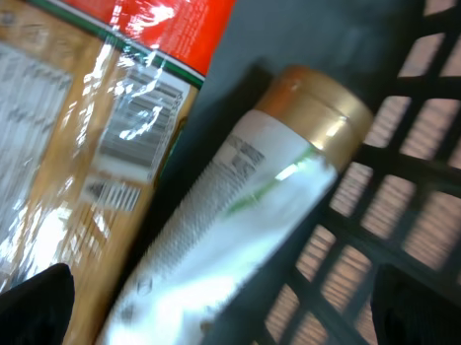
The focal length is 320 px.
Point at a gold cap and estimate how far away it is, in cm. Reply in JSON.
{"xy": [318, 110], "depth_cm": 12.7}
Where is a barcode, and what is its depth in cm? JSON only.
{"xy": [112, 194], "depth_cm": 12.9}
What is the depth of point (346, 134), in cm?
13.2
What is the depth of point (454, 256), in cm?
10.6
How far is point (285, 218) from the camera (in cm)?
13.4
